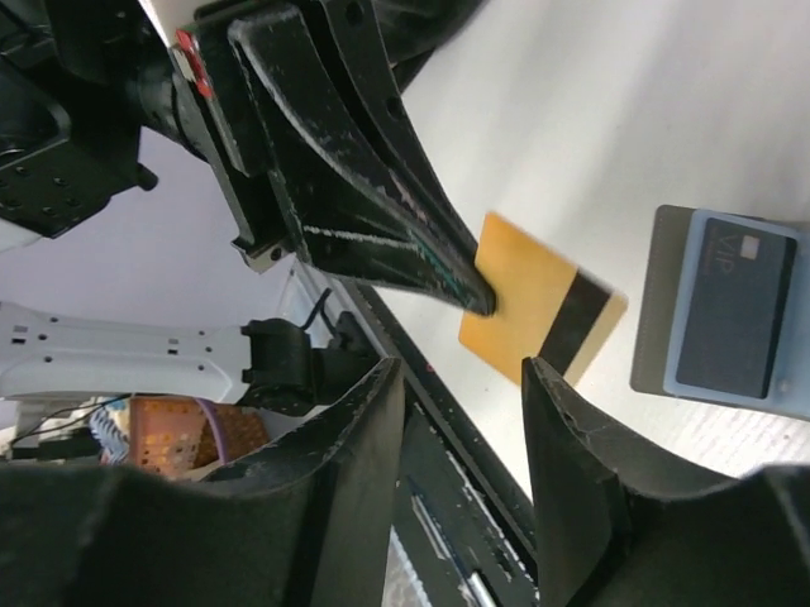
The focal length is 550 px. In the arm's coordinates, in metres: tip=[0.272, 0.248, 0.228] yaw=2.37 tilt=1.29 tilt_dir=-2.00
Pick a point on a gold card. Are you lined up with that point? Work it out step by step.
Gold card: pixel (553, 321)
Going straight down, the gripper lands at: (774, 401)
Error right in the image: about -0.007 m
Error up in the image: about 0.020 m
Image right, in the arm's axes = (cos(yaw), sin(yaw)) = (cos(2.37), sin(2.37)) = (-0.717, 0.697)
Image up, in the arm's axes = (-sin(yaw), cos(yaw)) = (-0.697, -0.717)
Move = error right * image right + error up * image up = -0.007 * (-0.717, 0.697) + 0.020 * (-0.697, -0.717) = (-0.009, -0.019) m
Target = tip + move = (0.272, 0.248) + (-0.009, -0.019) = (0.263, 0.229) m
Distance to move = sqrt((-0.009)^2 + (-0.019)^2) = 0.021 m
Lined up (within 0.02 m)? 0.021 >= 0.02, so no
